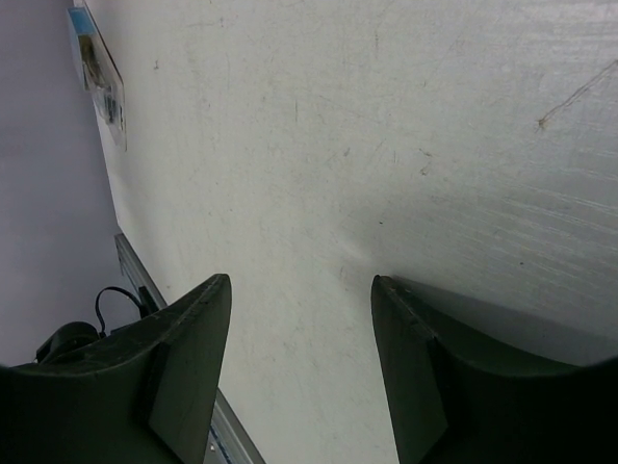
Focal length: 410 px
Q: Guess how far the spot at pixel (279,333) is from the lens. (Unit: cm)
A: 23.8
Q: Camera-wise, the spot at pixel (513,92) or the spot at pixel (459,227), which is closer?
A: spot at pixel (513,92)
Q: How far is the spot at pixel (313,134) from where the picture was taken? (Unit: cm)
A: 16.4
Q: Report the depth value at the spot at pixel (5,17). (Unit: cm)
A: 58.1
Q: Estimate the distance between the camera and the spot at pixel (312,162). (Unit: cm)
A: 16.9
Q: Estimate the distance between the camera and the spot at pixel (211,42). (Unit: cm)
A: 22.3
